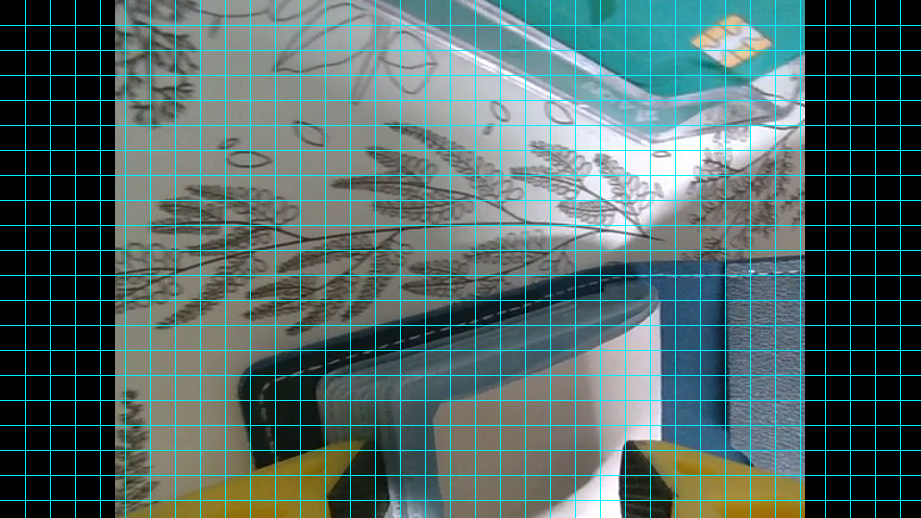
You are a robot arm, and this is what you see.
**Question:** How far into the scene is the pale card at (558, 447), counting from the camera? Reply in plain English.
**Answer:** Somewhere near 9.6cm.

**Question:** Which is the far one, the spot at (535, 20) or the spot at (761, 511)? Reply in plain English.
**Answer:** The spot at (535, 20) is the farther one.

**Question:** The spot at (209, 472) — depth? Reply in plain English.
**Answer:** The camera is 9.3cm from the spot at (209, 472).

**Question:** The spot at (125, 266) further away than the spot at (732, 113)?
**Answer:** No

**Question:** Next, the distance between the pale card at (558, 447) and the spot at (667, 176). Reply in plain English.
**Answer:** Estimated: 6.6cm.

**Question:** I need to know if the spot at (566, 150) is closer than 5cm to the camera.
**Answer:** No

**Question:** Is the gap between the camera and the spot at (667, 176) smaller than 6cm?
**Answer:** No

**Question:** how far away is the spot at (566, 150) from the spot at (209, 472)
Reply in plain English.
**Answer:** roughly 8.7cm

